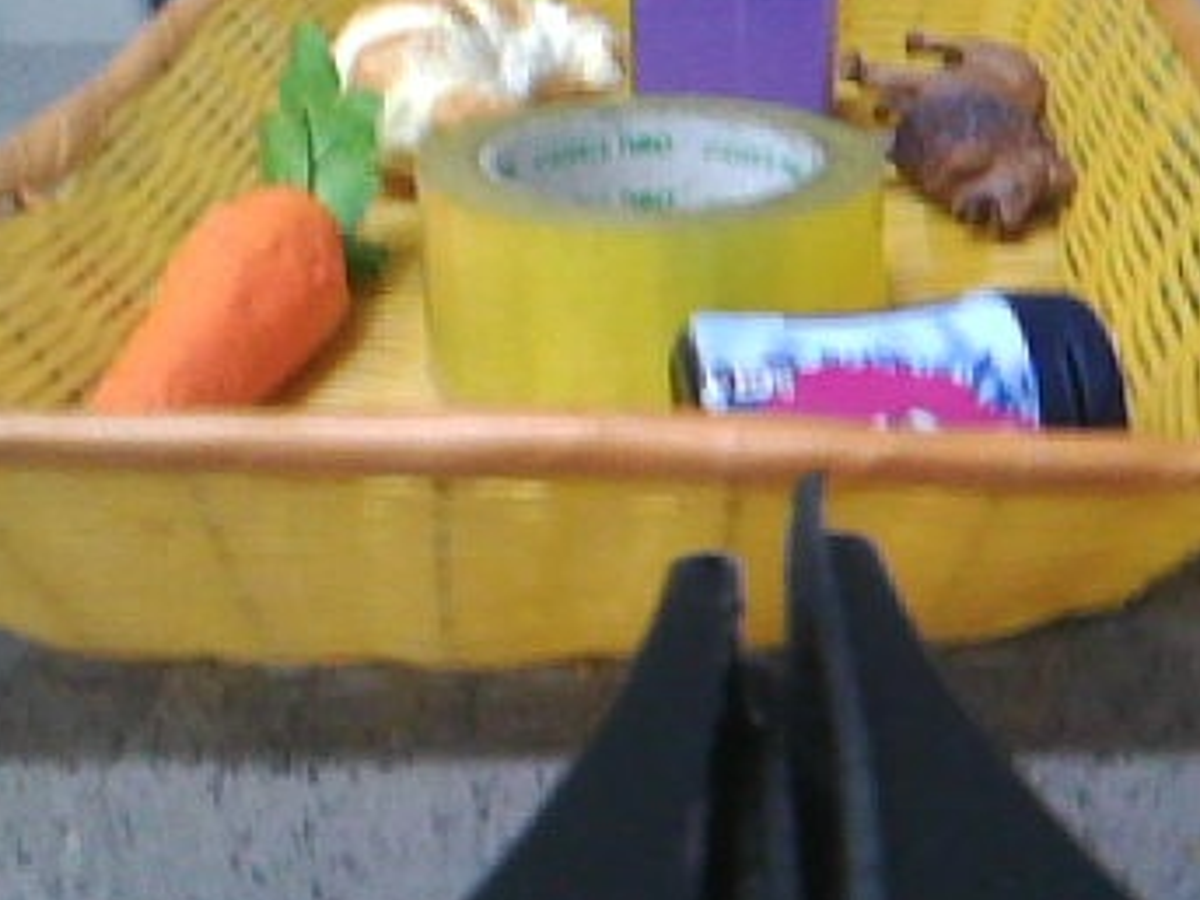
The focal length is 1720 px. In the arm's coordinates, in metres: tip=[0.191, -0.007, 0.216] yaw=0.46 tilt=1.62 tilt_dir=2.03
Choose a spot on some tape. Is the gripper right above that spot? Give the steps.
Tape: at (589, 229)
Spot straight below the gripper: below the picture
Offset right in the picture: about -0.042 m
Offset up in the picture: about 0.240 m
Picture right, in the arm's axes = (cos(yaw), sin(yaw)) = (cos(0.46), sin(0.46)) = (0.896, 0.444)
Picture up, in the arm's axes = (-sin(yaw), cos(yaw)) = (-0.444, 0.896)
Move = offset right * picture right + offset up * picture up = -0.042 * (0.896, 0.444) + 0.240 * (-0.444, 0.896) = (-0.144, 0.196) m
Goal = tip + move = (0.191, -0.007) + (-0.144, 0.196) = (0.047, 0.189) m
Length of the move = sqrt((-0.144)^2 + 0.196^2) = 0.243 m
Lined up (within 0.02 m)? 0.243 >= 0.02, so no
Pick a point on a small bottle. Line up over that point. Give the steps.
Small bottle: at (991, 355)
Spot straight below the gripper: below the picture
Offset right in the picture: about 0.036 m
Offset up in the picture: about 0.187 m
Picture right, in the arm's axes = (cos(yaw), sin(yaw)) = (cos(0.46), sin(0.46)) = (0.896, 0.444)
Picture up, in the arm's axes = (-sin(yaw), cos(yaw)) = (-0.444, 0.896)
Move = offset right * picture right + offset up * picture up = 0.036 * (0.896, 0.444) + 0.187 * (-0.444, 0.896) = (-0.051, 0.184) m
Goal = tip + move = (0.191, -0.007) + (-0.051, 0.184) = (0.140, 0.177) m
Length of the move = sqrt((-0.051)^2 + 0.184^2) = 0.191 m
Lined up before the move (within 0.02 m)? 0.191 >= 0.02, so no
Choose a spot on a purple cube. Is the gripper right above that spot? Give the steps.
Purple cube: at (736, 1)
Spot straight below the gripper: below the picture
Offset right in the picture: about -0.012 m
Offset up in the picture: about 0.408 m
Picture right, in the arm's axes = (cos(yaw), sin(yaw)) = (cos(0.46), sin(0.46)) = (0.896, 0.444)
Picture up, in the arm's axes = (-sin(yaw), cos(yaw)) = (-0.444, 0.896)
Move = offset right * picture right + offset up * picture up = -0.012 * (0.896, 0.444) + 0.408 * (-0.444, 0.896) = (-0.192, 0.360) m
Goal = tip + move = (0.191, -0.007) + (-0.192, 0.360) = (-0.001, 0.353) m
Length of the move = sqrt((-0.192)^2 + 0.360^2) = 0.408 m
Lined up (within 0.02 m)? 0.408 >= 0.02, so no
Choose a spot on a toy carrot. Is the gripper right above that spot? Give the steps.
Toy carrot: at (253, 292)
Spot straight below the gripper: below the picture
Offset right in the picture: about -0.123 m
Offset up in the picture: about 0.266 m
Picture right, in the arm's axes = (cos(yaw), sin(yaw)) = (cos(0.46), sin(0.46)) = (0.896, 0.444)
Picture up, in the arm's axes = (-sin(yaw), cos(yaw)) = (-0.444, 0.896)
Move = offset right * picture right + offset up * picture up = -0.123 * (0.896, 0.444) + 0.266 * (-0.444, 0.896) = (-0.228, 0.184) m
Goal = tip + move = (0.191, -0.007) + (-0.228, 0.184) = (-0.037, 0.177) m
Length of the move = sqrt((-0.228)^2 + 0.184^2) = 0.293 m
Lined up (within 0.02 m)? 0.293 >= 0.02, so no
